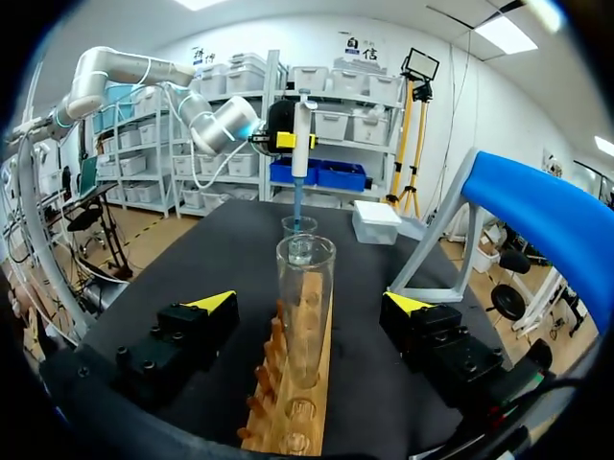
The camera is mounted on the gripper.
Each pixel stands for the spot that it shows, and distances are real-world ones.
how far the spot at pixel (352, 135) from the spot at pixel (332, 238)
145.2 cm
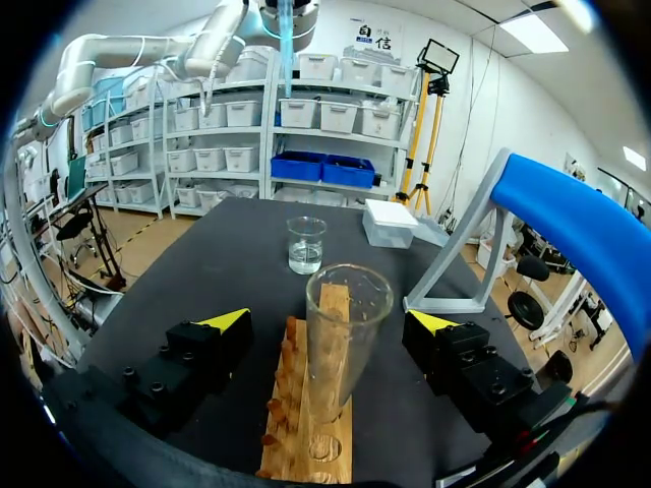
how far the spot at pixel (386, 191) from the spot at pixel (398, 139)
62.5 cm
